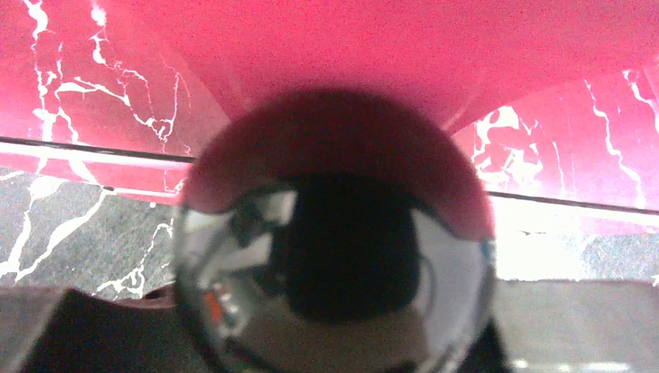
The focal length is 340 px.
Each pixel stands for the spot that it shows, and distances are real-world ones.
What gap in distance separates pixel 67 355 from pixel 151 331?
14 millimetres

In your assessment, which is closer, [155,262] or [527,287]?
[527,287]

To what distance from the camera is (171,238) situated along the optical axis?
18.0 centimetres

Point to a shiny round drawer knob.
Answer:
(334, 256)

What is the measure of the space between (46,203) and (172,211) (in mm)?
68

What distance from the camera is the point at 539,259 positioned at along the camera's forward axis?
18.7 cm

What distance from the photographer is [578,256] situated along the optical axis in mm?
188

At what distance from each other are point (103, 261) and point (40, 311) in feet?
0.570

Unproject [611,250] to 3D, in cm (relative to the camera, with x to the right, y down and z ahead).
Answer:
(16.0, 3.5, 19.0)

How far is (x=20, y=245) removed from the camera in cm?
17.6

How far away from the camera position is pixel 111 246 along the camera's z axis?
17.8 cm

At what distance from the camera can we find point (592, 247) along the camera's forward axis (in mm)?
189

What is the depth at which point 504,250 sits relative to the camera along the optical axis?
0.613 feet

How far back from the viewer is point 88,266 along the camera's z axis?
6.93 inches

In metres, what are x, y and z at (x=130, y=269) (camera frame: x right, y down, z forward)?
(-0.105, 0.042, 0.177)

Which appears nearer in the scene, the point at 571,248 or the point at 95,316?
the point at 95,316

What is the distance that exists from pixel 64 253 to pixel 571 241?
0.278 metres

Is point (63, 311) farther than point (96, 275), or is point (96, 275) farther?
point (96, 275)
